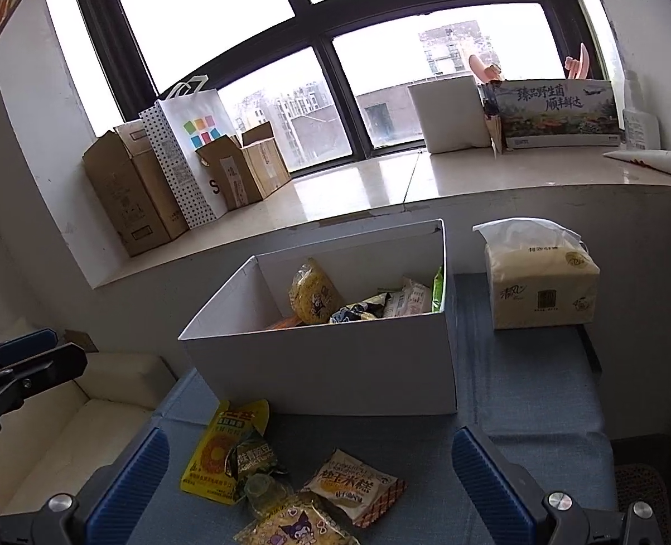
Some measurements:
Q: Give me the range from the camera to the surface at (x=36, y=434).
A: 79.4 cm or so.
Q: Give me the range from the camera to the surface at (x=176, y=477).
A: 31.2 cm or so.
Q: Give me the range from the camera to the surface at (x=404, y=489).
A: 24.1 cm or so.
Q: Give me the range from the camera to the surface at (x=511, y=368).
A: 32.1 cm or so.
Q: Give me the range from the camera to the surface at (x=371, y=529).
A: 21.5 cm or so.
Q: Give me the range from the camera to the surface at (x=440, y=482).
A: 23.6 cm or so.
